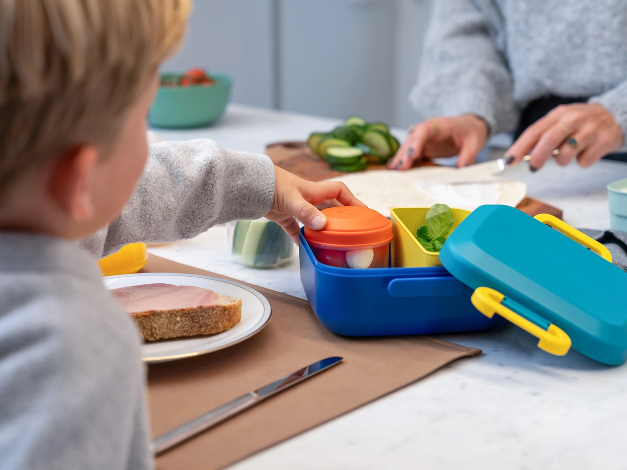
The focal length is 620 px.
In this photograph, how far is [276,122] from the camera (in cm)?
212

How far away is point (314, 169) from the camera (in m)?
1.52

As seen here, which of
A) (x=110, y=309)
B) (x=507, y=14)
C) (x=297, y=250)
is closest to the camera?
(x=110, y=309)

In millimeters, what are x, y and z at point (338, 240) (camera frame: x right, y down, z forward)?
(29, 6, 709)

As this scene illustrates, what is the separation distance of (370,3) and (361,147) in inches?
102

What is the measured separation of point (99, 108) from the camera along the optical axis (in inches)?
14.8

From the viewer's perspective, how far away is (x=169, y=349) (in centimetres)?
62

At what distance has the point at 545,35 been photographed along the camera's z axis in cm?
162

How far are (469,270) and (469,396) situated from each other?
12cm

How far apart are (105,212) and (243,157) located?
393 millimetres

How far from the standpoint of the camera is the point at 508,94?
177 centimetres

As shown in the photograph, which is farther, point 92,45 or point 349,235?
point 349,235

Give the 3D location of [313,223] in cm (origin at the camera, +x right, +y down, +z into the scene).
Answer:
(0, -1, 73)

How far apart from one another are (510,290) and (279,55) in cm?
336

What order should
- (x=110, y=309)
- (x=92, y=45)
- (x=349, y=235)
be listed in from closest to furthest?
(x=92, y=45)
(x=110, y=309)
(x=349, y=235)

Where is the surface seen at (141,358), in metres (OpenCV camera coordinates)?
(-0.12, 0.09, 0.43)

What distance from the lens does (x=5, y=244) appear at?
388 millimetres

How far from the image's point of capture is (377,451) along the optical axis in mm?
516

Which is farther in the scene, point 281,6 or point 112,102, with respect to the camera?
point 281,6

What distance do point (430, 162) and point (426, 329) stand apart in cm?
92

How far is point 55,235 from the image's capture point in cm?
42

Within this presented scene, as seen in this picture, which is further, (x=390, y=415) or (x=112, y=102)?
(x=390, y=415)

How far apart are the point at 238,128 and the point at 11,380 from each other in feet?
5.58
